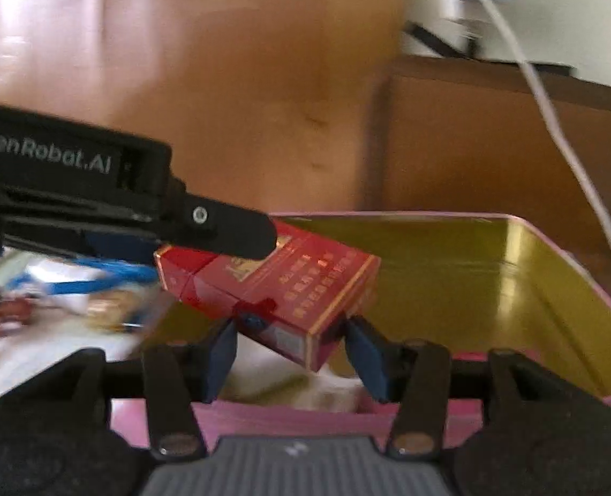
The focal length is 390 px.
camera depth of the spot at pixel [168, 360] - 8 cm
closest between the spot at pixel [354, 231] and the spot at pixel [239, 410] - the spot at pixel [239, 410]
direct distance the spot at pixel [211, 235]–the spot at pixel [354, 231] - 33 cm
